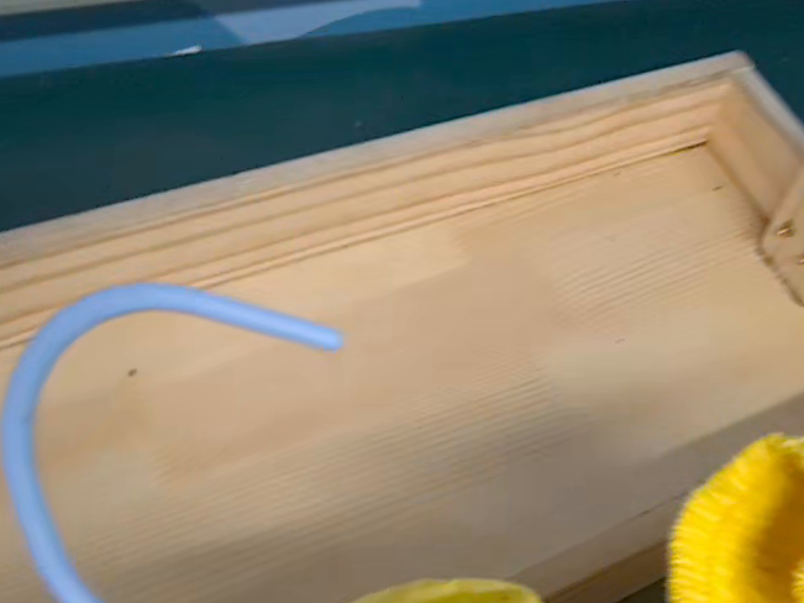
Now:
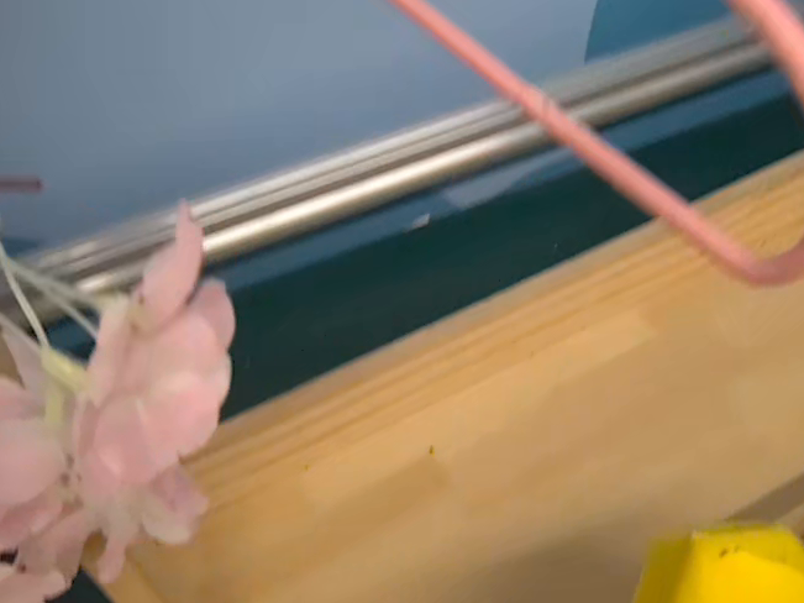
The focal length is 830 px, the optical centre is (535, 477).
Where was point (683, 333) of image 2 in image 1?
[501, 270]
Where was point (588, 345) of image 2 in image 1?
[376, 264]
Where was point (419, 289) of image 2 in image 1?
[160, 145]
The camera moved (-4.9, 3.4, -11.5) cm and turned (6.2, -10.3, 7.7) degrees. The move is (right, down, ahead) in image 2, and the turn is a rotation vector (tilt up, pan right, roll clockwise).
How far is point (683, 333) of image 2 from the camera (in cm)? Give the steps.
Same point in image 1: (501, 270)
Lens distortion: small, but non-square pixels can throw off triangulation
Estimated depth: about 55.8 cm
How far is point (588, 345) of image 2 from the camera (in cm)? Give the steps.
Same point in image 1: (376, 264)
Lens distortion: small, but non-square pixels can throw off triangulation
Estimated depth: about 55.3 cm
